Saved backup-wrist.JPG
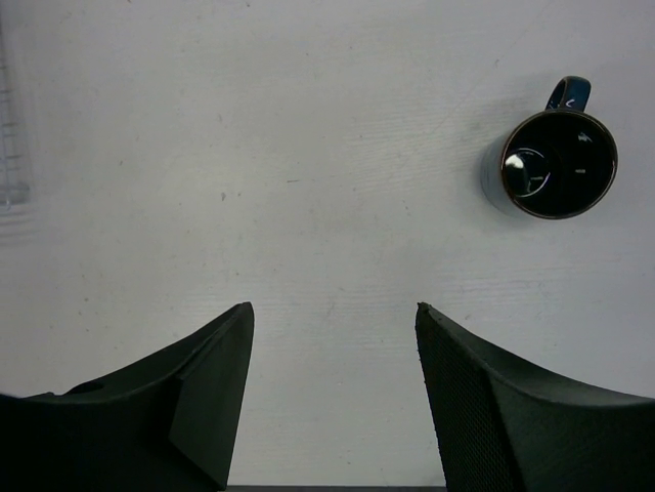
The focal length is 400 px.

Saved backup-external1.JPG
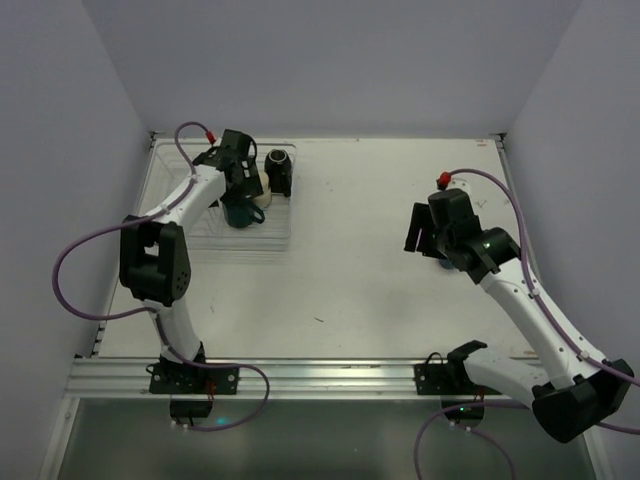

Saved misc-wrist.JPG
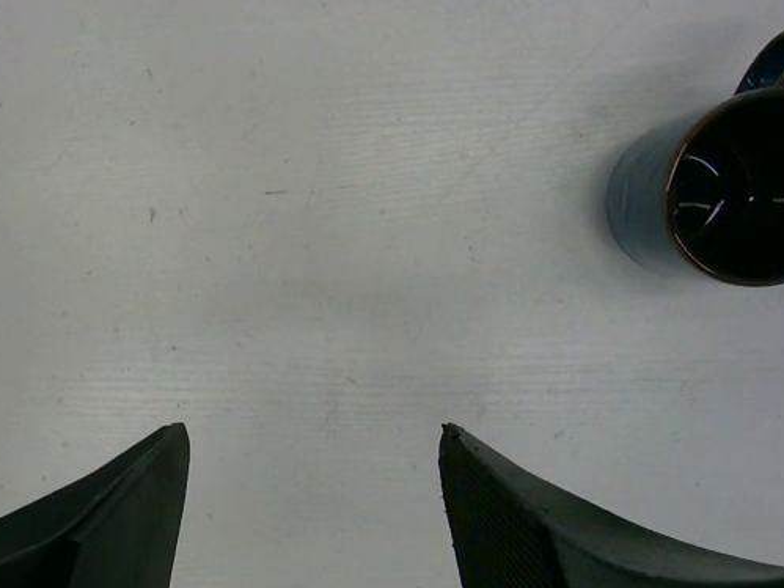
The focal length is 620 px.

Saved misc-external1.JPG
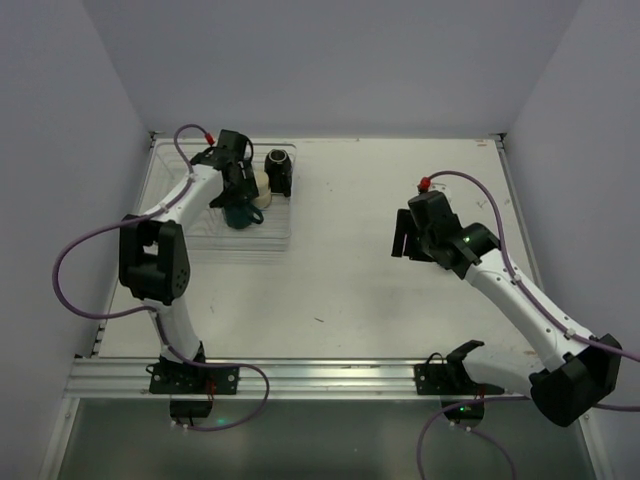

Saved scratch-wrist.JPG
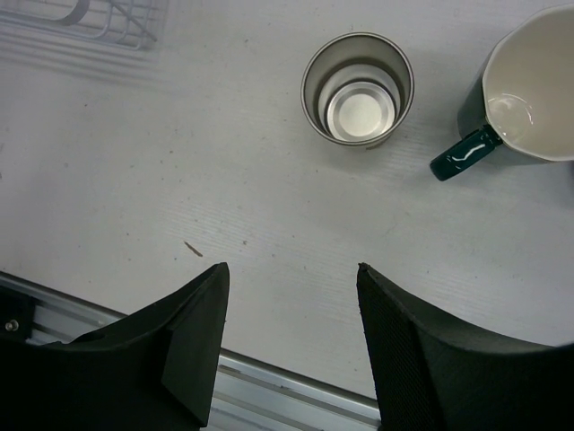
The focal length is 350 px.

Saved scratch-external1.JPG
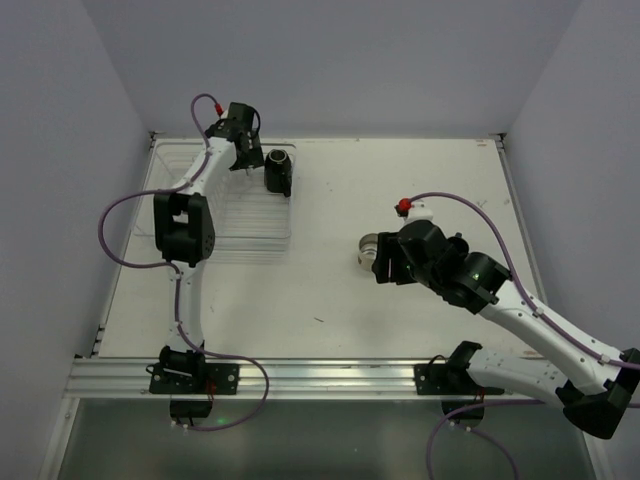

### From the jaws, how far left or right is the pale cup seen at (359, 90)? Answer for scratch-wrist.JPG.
right by 5.9 centimetres

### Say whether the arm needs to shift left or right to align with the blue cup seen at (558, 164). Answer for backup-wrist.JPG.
right

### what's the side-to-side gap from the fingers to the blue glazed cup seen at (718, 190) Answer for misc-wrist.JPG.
right by 17.2 centimetres

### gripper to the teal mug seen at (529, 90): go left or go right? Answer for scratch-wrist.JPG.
right

